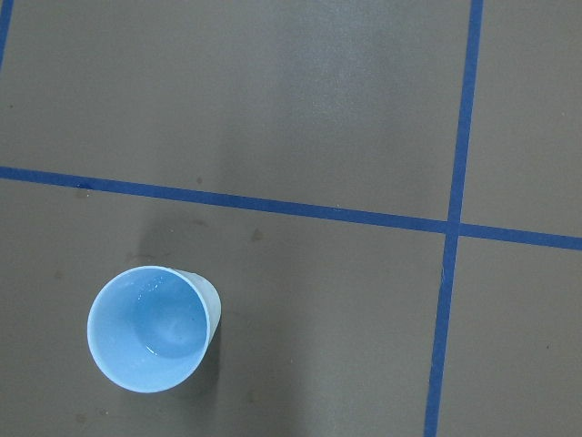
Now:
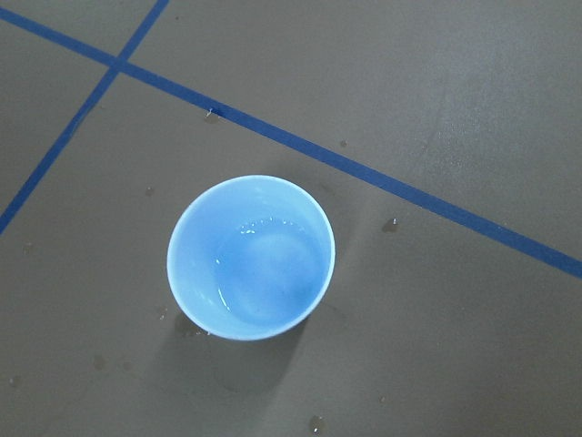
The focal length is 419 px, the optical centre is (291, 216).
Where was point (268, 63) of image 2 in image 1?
[111, 127]
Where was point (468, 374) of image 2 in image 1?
[342, 323]
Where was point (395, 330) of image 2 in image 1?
[284, 312]
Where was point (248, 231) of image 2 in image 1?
[150, 284]
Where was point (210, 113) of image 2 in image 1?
[79, 189]
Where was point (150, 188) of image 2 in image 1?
[57, 272]
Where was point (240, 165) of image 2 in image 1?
[123, 226]
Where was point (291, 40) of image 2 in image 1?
[122, 99]
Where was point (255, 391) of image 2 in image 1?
[202, 392]
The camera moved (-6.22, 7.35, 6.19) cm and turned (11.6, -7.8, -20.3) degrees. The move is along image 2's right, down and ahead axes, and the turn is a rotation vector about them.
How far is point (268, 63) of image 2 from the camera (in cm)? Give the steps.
Match in image 1: (111, 127)
Lens distortion: small
Corrected for the turn = (111, 127) rotated by (-11.6, 7.8, 20.3) degrees = (203, 171)
Parallax in y = 171 − 63 = 108 px
Pixels from centre = 171 − 216 = -45 px
Depth = (focal length × move down − pixels from centre × move ahead) ÷ parallax = (419 × 7.35 − (-45) × 6.19) ÷ 108 = (3079.65 − (-278.55)) ÷ 108 = 3358.2 ÷ 108 = 31.1 cm
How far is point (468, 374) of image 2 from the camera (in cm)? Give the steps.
Match in image 1: (342, 323)
Lens distortion: small
Corrected for the turn = (342, 323) rotated by (-11.6, 7.8, 20.3) degrees = (346, 445)
Parallax in x = 346 − 468 = -122 px
Pixels from centre = 346 − 291 = 55 px
Depth = (focal length × move right − pixels from centre × move ahead) ÷ parallax = (419 × (-6.22) − 55 × 6.19) ÷ (-122) = (-2606.18 − 340.45) ÷ (-122) = -2946.63 ÷ (-122) = 24.2 cm
